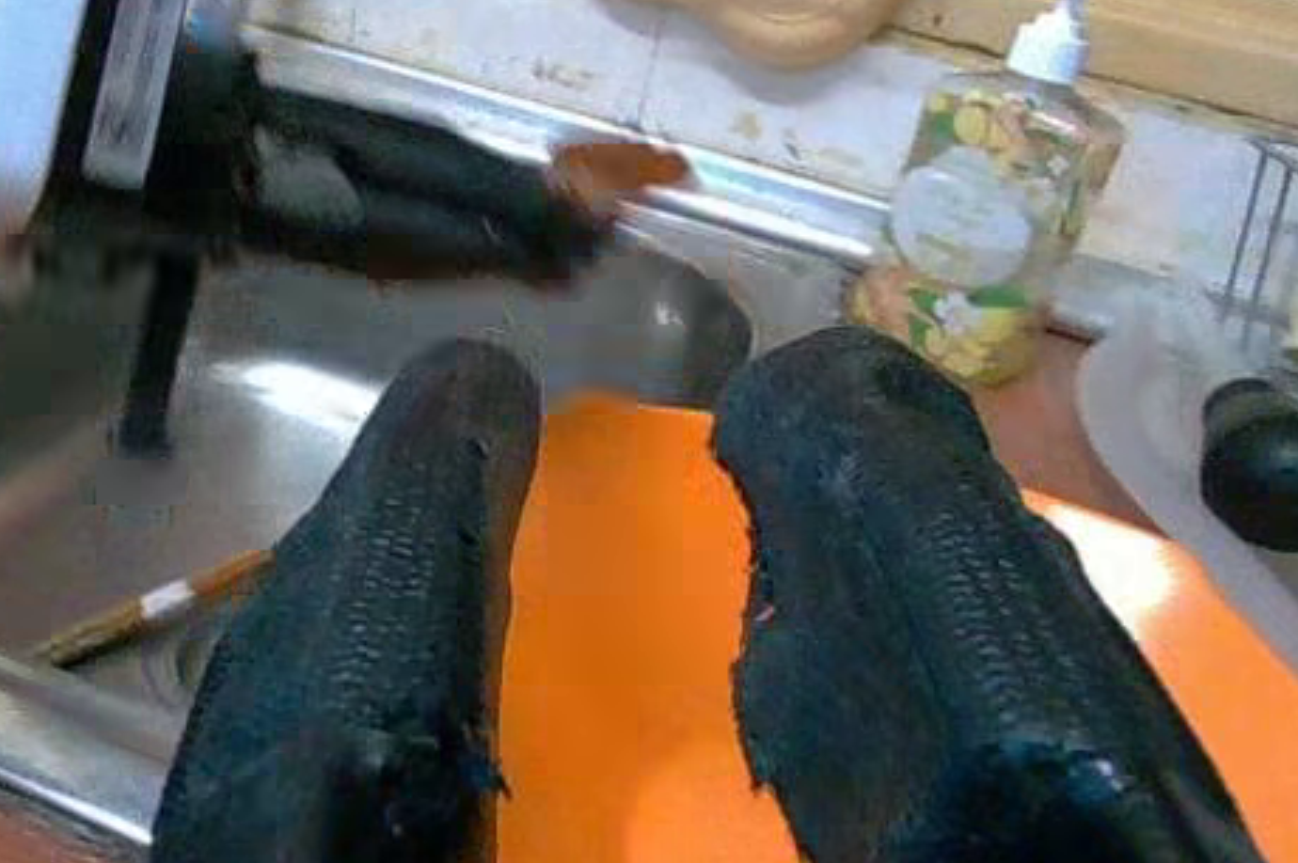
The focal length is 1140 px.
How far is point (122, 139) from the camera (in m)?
0.17
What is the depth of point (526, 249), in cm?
23.1
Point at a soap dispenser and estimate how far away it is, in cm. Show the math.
Position in the image: (1014, 153)
Opposite edges: (921, 121), (1095, 193)
Size in the image = √((1095 - 921)² + (193 - 121)²) = 188 px
Physical size ≈ 7.6 cm
Distance = focal length × physical size / size in the image = 1140 × 7.6 / 188 = 46.1 cm
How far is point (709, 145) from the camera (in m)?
0.63
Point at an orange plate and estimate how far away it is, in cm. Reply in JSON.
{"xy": [639, 844], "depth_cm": 23.3}
